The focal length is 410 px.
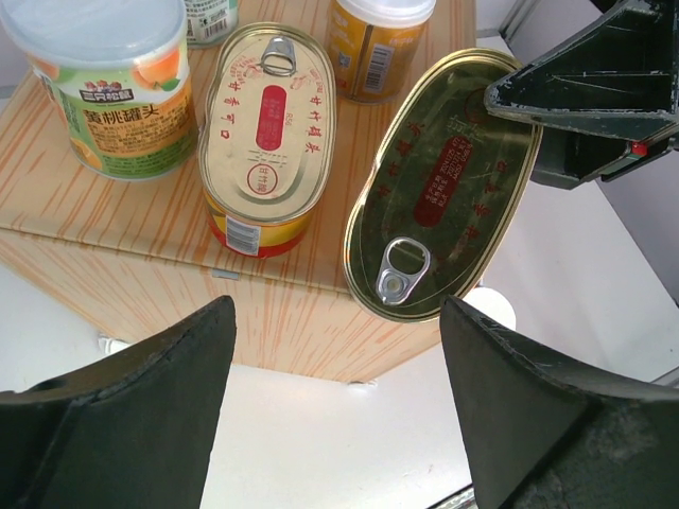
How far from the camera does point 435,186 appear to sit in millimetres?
200

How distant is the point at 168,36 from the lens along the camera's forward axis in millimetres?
186

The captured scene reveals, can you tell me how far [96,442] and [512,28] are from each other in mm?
1048

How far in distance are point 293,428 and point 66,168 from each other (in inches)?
14.84

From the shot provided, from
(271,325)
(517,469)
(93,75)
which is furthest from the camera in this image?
(271,325)

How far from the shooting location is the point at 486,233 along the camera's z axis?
0.193 m

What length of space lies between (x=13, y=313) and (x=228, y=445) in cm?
29.6

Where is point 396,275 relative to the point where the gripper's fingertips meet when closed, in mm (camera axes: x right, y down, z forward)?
(26, -10, 37)

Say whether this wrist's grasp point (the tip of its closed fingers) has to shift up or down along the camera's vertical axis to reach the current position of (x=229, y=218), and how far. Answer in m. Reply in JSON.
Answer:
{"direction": "up", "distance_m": 0.036}

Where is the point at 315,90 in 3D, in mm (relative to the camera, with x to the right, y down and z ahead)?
(-16, -99, 248)

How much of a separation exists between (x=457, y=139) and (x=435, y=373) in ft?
1.365

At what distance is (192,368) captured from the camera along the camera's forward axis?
0.347 feet

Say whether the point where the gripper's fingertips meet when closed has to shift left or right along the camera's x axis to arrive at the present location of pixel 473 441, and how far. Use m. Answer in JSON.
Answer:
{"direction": "right", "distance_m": 0.038}

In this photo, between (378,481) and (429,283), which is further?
(378,481)

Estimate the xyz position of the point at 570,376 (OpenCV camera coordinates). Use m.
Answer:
(0.042, 0.023, 0.076)

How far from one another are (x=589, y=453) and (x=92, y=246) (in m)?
0.236

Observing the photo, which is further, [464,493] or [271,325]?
[464,493]

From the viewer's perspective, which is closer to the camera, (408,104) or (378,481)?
(408,104)

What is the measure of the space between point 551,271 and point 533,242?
5.5 cm

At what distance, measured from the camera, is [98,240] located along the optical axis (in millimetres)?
218

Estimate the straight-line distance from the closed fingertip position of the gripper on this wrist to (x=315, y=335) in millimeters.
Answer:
184

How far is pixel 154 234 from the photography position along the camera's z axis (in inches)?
8.96

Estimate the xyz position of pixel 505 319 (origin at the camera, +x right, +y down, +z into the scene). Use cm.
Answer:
(9.5, 3.8, 24.1)

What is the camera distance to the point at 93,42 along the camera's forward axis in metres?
0.171

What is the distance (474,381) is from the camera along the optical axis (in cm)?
11.0

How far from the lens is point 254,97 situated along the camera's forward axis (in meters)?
0.236

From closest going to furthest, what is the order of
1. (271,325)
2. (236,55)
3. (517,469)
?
1. (517,469)
2. (236,55)
3. (271,325)
